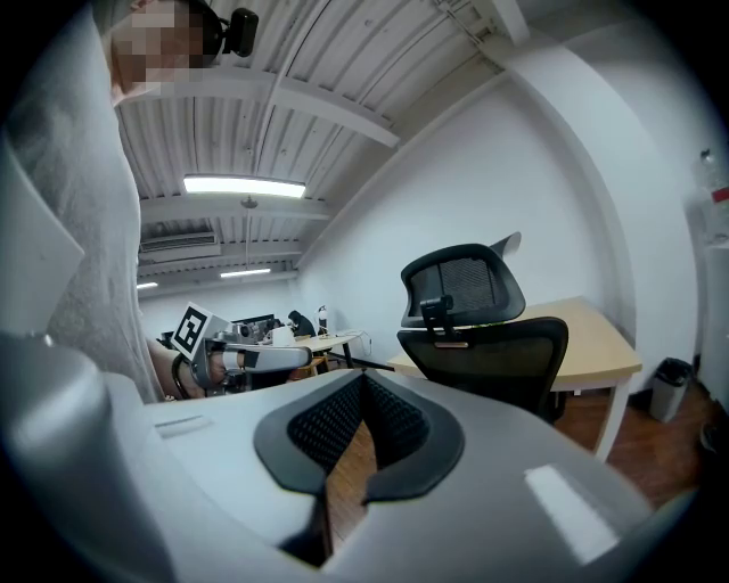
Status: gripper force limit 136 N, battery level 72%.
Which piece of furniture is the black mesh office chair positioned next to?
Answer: The black mesh office chair is next to a light wooden table.
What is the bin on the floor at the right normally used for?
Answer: It is normally used for collecting rubbish.
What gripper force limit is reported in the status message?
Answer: 136 N
Tell me how much more distant pixel column 239, row 314 is than pixel column 305, row 333. [m] A rough figure will do.
Answer: about 1.2 m
Pixel column 366, row 293 — depth in m? A rough figure will do.
Answer: about 2.5 m
Say which is more distant from the camera: pixel column 350, row 195 or the chair at column 485, row 342.
Answer: pixel column 350, row 195
In this picture, how far from the camera is pixel column 304, row 288 in m? A rough figure will do.
Answer: about 4.5 m
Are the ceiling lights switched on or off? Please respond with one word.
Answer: On
